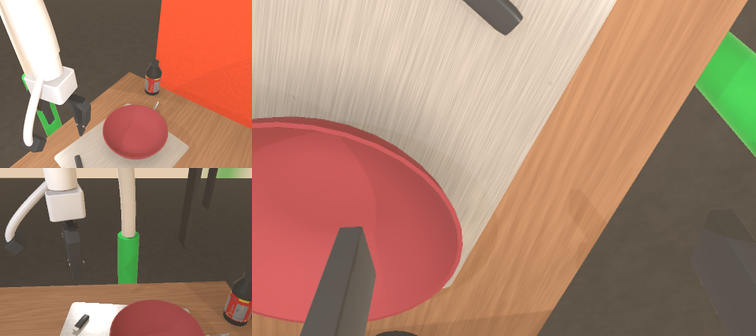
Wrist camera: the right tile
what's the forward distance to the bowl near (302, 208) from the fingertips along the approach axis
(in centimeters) 16 cm
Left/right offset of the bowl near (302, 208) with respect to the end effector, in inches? left: 6 in
